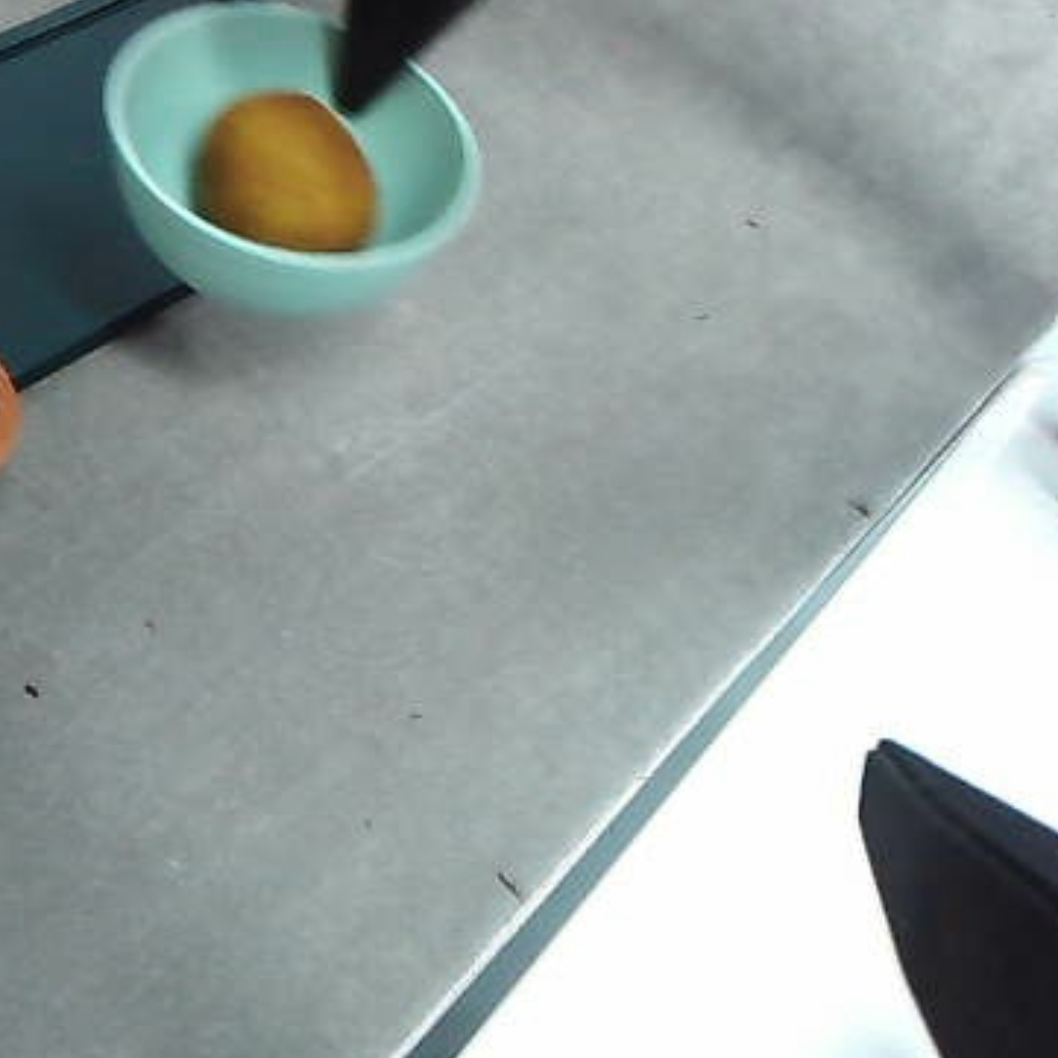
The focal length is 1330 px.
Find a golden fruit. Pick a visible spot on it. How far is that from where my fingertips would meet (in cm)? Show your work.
Where the fingertips would meet: pixel (385, 783), depth ≈ 12.3 cm
Golden fruit: pixel (288, 168), depth ≈ 47.5 cm
Forward = object depth − fingertip depth = 47.5 − 12.3 = 35.2 cm
Right of the fingertips ≈ -3.2 cm
Down from the fingertips ≈ -13.6 cm
Distance = √(forward² + right² + down²) = √(35.2² + (-3.2)² + (-13.6)²) = 37.9 cm
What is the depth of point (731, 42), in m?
0.706
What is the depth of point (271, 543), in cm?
46.2
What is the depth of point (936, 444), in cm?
54.9
